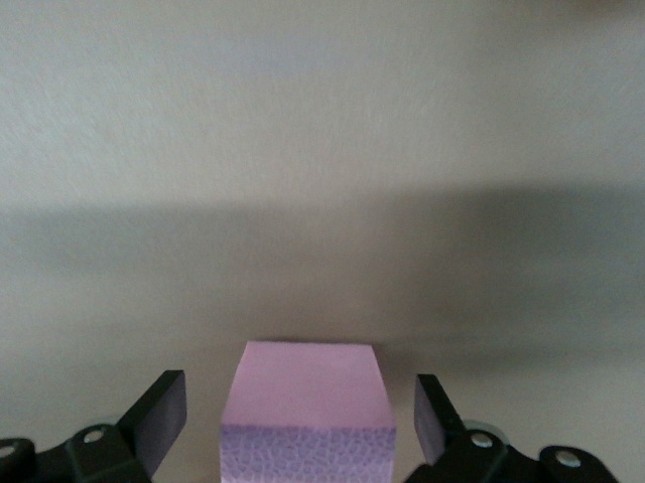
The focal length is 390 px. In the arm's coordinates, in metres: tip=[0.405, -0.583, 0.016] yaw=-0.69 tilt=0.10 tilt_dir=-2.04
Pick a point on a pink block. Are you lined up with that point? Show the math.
Pink block: at (306, 408)
Where the gripper would land: (301, 393)
Error right in the picture ≈ 0.003 m
Error up in the picture ≈ 0.013 m (as if seen from straight overhead; perspective puts the point's pixel below the landing spot)
Picture right, in the arm's axes = (cos(yaw), sin(yaw)) = (cos(-0.69), sin(-0.69)) = (0.771, -0.637)
Picture up, in the arm's axes = (-sin(yaw), cos(yaw)) = (0.637, 0.771)
Move = error right × picture right + error up × picture up = 0.003 × (0.771, -0.637) + 0.013 × (0.637, 0.771) = (0.011, 0.008) m
New position = tip + move = (0.405, -0.583) + (0.011, 0.008) = (0.416, -0.575) m
Distance to move = √(0.011² + 0.008²) = 0.014 m
Lined up (within 0.02 m)? 0.014 < 0.02, so yes
